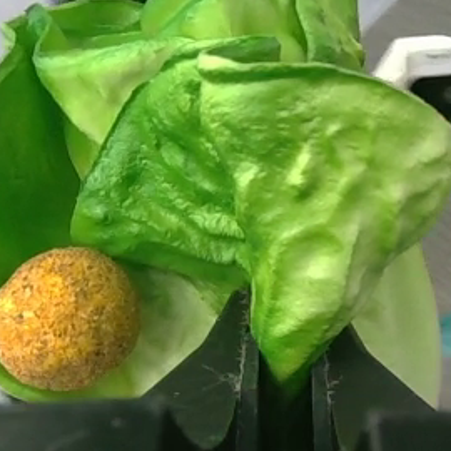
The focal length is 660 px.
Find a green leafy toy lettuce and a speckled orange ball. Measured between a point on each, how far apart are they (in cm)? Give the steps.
Green leafy toy lettuce: pixel (204, 136), depth ≈ 10.8 cm
Speckled orange ball: pixel (62, 324), depth ≈ 12.1 cm
Difference in the image plane ≈ 4.3 cm
Depth difference = 12.1 - 10.8 = 1.3 cm
Total distance = sqrt(difference in the image plane^2 + depth difference^2) = sqrt(4.3^2 + 1.3^2) = 4.5 cm
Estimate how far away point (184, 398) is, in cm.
8.7
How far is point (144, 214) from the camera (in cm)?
12.3
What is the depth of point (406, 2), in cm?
78.9
